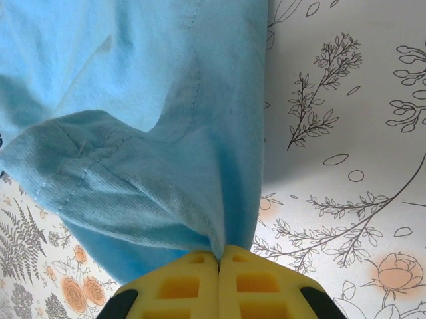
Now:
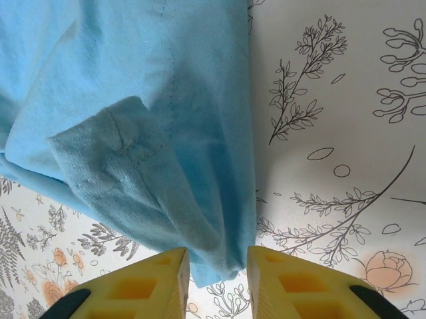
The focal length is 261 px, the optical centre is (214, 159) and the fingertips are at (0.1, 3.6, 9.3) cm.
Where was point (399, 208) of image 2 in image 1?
[410, 212]
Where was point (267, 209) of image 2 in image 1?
[284, 211]
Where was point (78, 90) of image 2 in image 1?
[107, 97]
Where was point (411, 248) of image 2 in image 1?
[422, 251]
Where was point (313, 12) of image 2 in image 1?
[331, 30]
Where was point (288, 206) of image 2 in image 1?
[304, 208]
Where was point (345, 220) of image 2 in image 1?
[359, 222]
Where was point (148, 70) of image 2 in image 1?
[175, 80]
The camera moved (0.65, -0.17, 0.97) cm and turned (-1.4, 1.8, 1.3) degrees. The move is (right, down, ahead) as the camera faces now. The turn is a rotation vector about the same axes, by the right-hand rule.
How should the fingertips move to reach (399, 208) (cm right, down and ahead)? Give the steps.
In image 1: (410, 212)
Lens distortion: small
Corrected for the turn = (410, 212) rotated by (1.4, -1.8, -1.3) degrees = (398, 200)
Disparity in y = 200 - 208 = -8 px, too small to triangulate
Depth by eye ~ 10.2 cm
Right of the camera = (x - centre x) * depth / focal length = (399 - 214) * 10.2 / 261 = 7.2 cm
Down from the camera = (y - centre y) * depth / focal length = (208 - 159) * 10.2 / 261 = 1.9 cm
From the fingertips = (right, down, depth) - fingertips = (7.2, 1.9, 10.2) - (0.1, 3.6, 9.3) = (7.1, -1.7, 0.9) cm
If I closed now, would that point be between the fingertips? no
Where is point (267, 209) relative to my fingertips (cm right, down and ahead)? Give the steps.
In image 1: (284, 211)
Lens distortion: small
Corrected for the turn = (284, 211) rotated by (1.4, -1.8, -1.3) degrees = (276, 203)
Disparity in x = 276 - 267 = 9 px, too small to triangulate
Depth by eye ~ 12.9 cm
Right of the camera = (x - centre x) * depth / focal length = (267 - 214) * 12.9 / 261 = 2.6 cm
Down from the camera = (y - centre y) * depth / focal length = (209 - 159) * 12.9 / 261 = 2.5 cm
From the fingertips = (right, down, depth) - fingertips = (2.6, 2.5, 12.9) - (0.1, 3.6, 9.3) = (2.5, -1.1, 3.6) cm
If I closed now, would that point be between the fingertips? no
